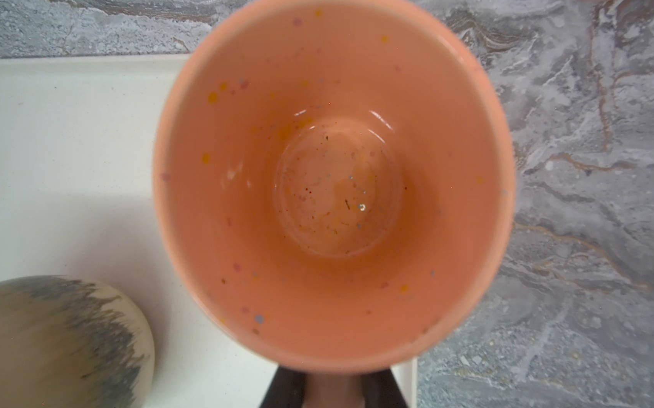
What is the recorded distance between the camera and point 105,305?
0.136 meters

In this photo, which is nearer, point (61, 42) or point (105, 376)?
point (105, 376)

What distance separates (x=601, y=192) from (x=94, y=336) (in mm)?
272

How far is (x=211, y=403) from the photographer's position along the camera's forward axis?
168 mm

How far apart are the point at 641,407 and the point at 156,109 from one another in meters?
0.332

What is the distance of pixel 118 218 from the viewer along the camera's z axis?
0.175 m

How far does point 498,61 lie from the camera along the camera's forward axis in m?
0.151

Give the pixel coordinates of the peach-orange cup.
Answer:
(334,174)

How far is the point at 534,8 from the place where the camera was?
148 millimetres

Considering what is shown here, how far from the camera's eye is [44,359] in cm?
10.7

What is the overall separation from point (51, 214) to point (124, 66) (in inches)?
4.18

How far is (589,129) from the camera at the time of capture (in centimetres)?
14.6

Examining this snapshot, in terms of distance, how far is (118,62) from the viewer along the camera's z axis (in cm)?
17.0

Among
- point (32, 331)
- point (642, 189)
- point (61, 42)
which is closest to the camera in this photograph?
point (32, 331)

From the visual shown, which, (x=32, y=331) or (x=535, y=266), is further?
(x=535, y=266)

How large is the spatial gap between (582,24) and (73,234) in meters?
0.343

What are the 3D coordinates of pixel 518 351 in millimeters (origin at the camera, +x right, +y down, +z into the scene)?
(111, 80, 152)

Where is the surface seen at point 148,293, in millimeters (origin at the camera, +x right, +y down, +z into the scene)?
(-115, 53, 173)
